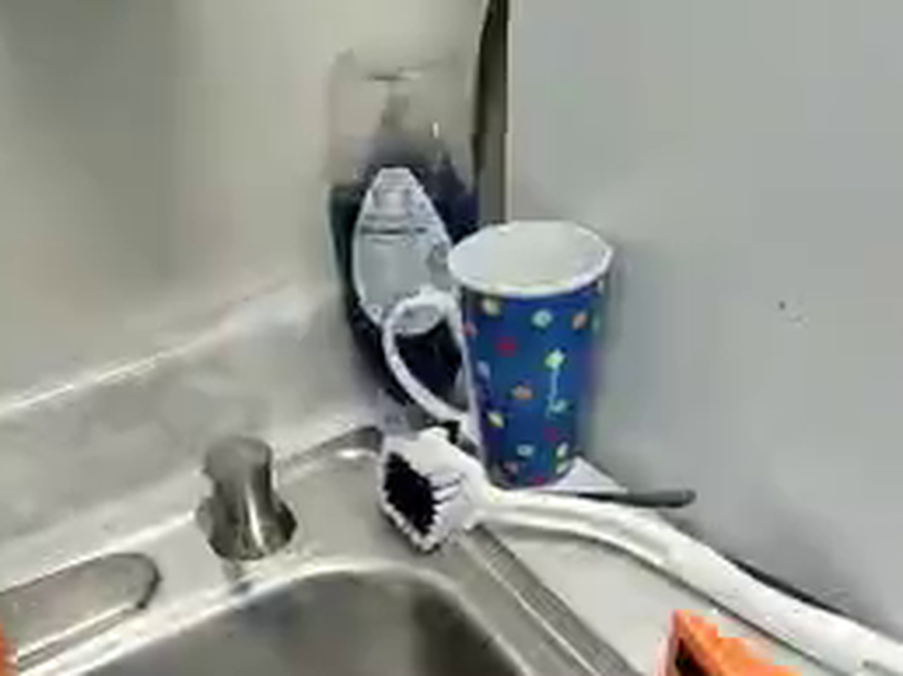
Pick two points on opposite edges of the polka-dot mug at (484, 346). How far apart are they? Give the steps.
True size ≈ 12.7 cm
Endpoints: (382, 331), (589, 362)
Size in pixels = √((589 - 382)² + (362 - 331)²) = 209 px
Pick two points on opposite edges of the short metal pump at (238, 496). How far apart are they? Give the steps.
True size ≈ 7.3 cm
Endpoints: (219, 443), (260, 558)
Size in pixels = √((260 - 219)² + (558 - 443)²) = 122 px
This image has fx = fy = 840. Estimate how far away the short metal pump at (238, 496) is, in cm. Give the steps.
Distance from the camera = focal length · true size / size in pixels = 840 · 7.3 / 122 = 50.3 cm
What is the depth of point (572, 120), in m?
0.456
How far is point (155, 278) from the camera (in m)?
0.522
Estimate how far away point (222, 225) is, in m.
0.525
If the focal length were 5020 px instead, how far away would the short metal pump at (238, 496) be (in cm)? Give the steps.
Distance from the camera = focal length · true size / size in pixels = 5020 · 7.3 / 122 = 300.4 cm
